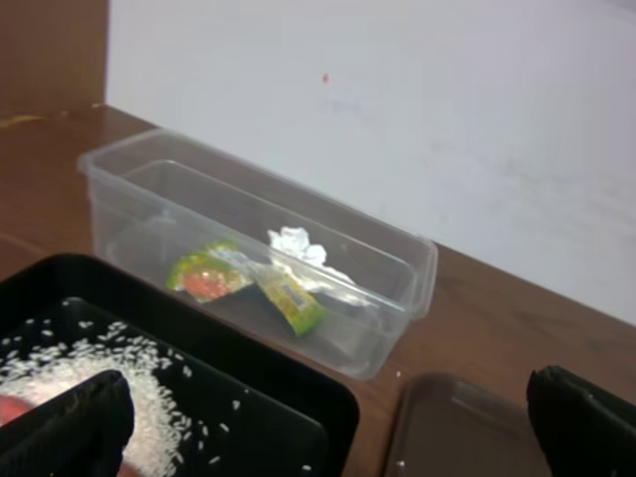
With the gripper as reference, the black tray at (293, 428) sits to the left.
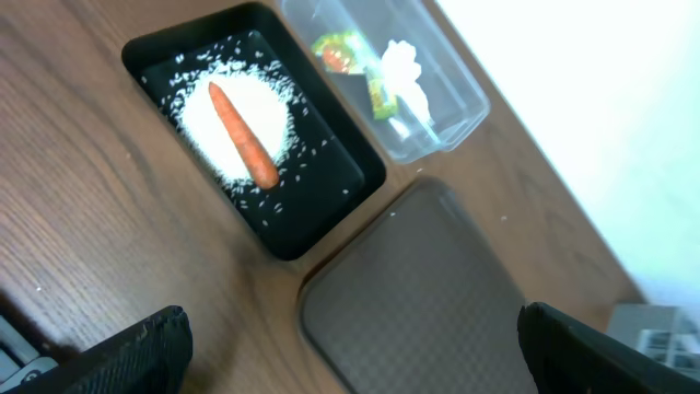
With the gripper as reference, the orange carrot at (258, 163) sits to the left.
